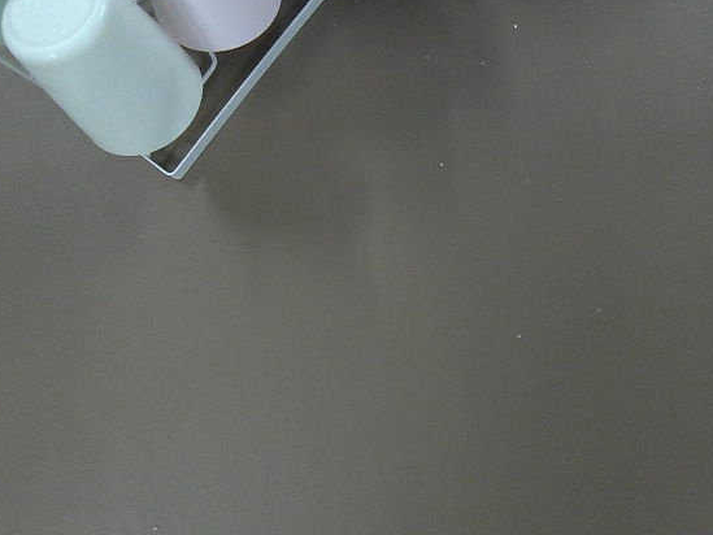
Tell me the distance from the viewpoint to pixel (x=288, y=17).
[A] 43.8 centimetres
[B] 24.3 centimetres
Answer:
[A]
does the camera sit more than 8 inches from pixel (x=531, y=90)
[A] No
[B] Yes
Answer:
[B]
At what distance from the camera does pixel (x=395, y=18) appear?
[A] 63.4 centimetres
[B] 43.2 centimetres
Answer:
[B]
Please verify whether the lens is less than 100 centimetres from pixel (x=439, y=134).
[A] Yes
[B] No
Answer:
[A]
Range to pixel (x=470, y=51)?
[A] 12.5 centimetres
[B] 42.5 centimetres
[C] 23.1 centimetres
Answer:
[B]
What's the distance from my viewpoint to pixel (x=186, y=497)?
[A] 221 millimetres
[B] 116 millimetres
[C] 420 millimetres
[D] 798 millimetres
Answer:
[C]
